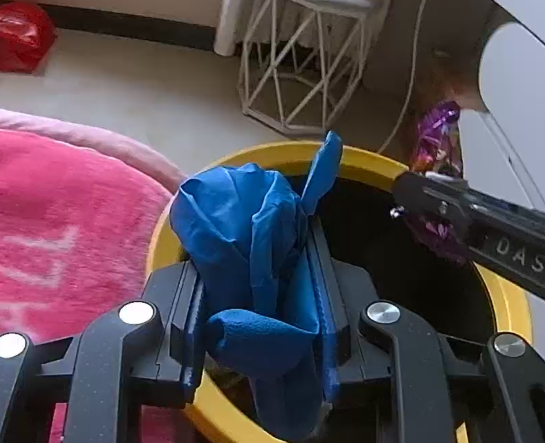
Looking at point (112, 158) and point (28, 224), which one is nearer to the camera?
point (28, 224)

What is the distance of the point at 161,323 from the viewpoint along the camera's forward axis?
8.2 centimetres

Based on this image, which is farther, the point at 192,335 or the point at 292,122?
the point at 292,122

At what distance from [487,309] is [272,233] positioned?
0.870ft

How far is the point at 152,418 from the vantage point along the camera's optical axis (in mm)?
216

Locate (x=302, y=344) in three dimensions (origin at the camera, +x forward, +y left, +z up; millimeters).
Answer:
(89, -6, -27)

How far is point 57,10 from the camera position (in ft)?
4.185

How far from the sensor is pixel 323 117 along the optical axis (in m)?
1.195

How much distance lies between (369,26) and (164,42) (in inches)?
30.21

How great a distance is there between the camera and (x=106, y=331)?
0.076m

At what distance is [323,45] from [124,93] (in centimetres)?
62.1

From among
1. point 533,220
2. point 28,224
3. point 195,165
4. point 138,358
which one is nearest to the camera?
point 138,358

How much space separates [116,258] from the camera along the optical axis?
0.264 meters

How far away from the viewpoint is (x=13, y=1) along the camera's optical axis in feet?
3.973

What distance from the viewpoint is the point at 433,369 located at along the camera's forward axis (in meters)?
0.068

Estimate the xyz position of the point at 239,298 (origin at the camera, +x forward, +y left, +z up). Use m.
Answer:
(0.100, 0.008, -0.019)

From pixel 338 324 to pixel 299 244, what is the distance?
0.033 m
